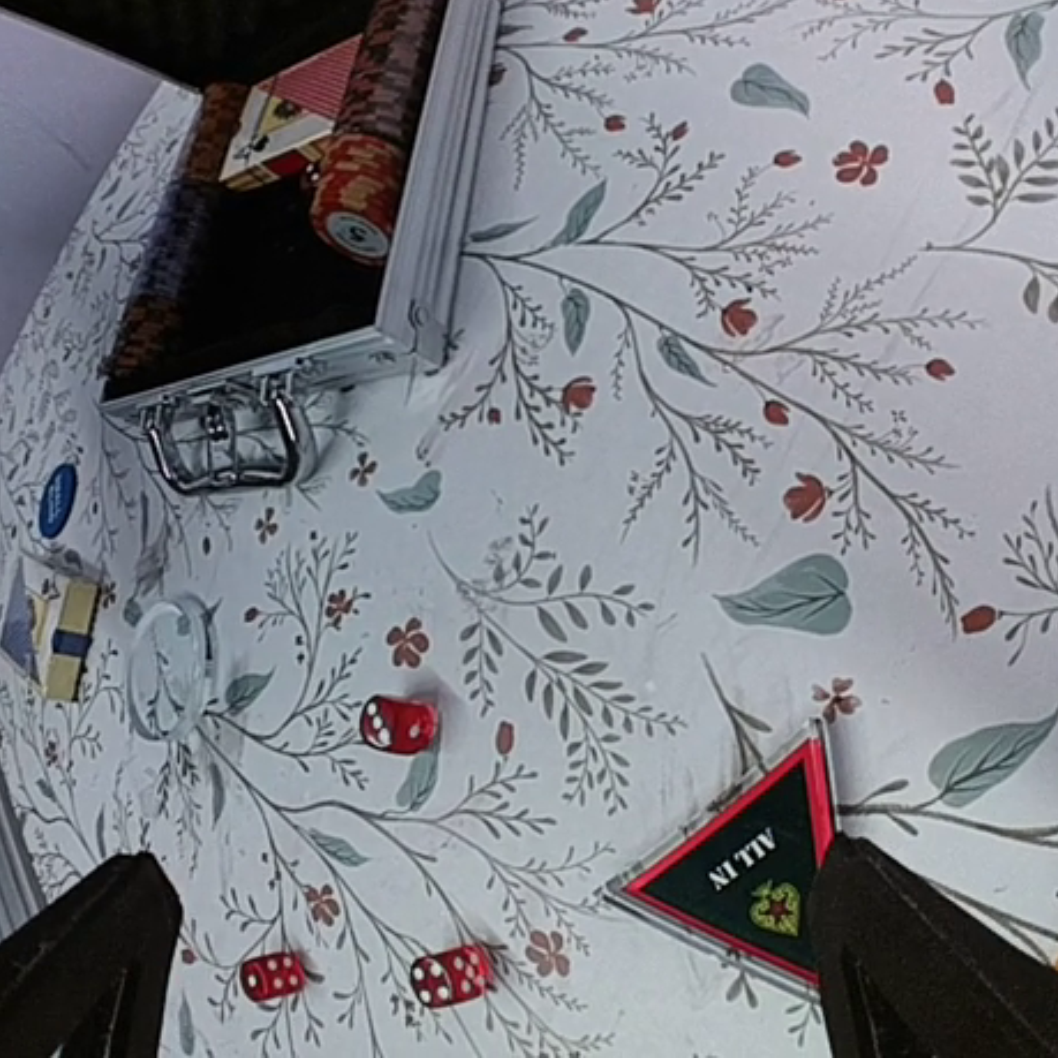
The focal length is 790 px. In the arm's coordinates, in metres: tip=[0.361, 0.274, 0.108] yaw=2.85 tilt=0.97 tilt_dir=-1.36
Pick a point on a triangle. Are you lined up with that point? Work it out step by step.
Triangle: at (734, 886)
Going straight down, the gripper lands at: (730, 839)
Offset right in the image ≈ 0.000 m
Offset up in the image ≈ -0.011 m
Image right, in the arm's axes = (cos(yaw), sin(yaw)) = (cos(2.85), sin(2.85)) = (-0.958, 0.287)
Image up, in the arm's axes = (-sin(yaw), cos(yaw)) = (-0.287, -0.958)
Move = offset right × image right + offset up × image up = 0.000 × (-0.958, 0.287) + (-0.011) × (-0.287, -0.958) = (0.003, 0.011) m
Goal = tip + move = (0.361, 0.274) + (0.003, 0.011) = (0.364, 0.285) m
Distance to move = √(0.003² + 0.011²) = 0.011 m
Lined up (within 0.02 m)? 0.011 < 0.02, so yes
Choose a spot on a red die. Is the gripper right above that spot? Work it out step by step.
Red die: at (457, 976)
Going straight down, the gripper lands at: (730, 839)
Offset right in the image ≈ -0.075 m
Offset up in the image ≈ -0.037 m
Image right, in the arm's axes = (cos(yaw), sin(yaw)) = (cos(2.85), sin(2.85)) = (-0.958, 0.287)
Image up, in the arm's axes = (-sin(yaw), cos(yaw)) = (-0.287, -0.958)
Move = offset right × image right + offset up × image up = -0.075 × (-0.958, 0.287) + (-0.037) × (-0.287, -0.958) = (0.082, 0.014) m
Goal = tip + move = (0.361, 0.274) + (0.082, 0.014) = (0.443, 0.288) m
Distance to move = √(0.082² + 0.014²) = 0.083 m
Lined up (within 0.02 m)? 0.083 ≥ 0.02, so no
